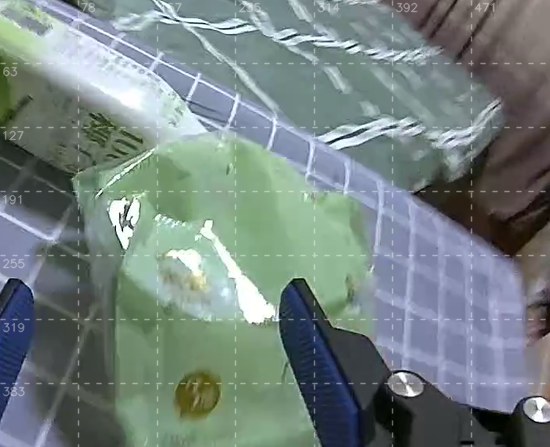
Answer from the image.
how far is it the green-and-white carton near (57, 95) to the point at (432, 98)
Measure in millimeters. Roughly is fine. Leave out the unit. 1331
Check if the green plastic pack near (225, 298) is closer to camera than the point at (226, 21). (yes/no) Yes.
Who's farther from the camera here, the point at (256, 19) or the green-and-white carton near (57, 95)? point at (256, 19)
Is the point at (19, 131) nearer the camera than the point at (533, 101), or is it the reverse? point at (19, 131)
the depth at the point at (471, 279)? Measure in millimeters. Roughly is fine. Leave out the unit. 318
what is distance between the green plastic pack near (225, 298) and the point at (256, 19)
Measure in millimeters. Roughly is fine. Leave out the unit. 967
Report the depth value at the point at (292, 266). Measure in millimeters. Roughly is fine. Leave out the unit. 187
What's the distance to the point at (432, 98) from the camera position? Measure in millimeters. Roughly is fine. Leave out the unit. 1349
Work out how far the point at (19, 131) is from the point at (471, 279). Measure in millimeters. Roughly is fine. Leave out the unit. 293
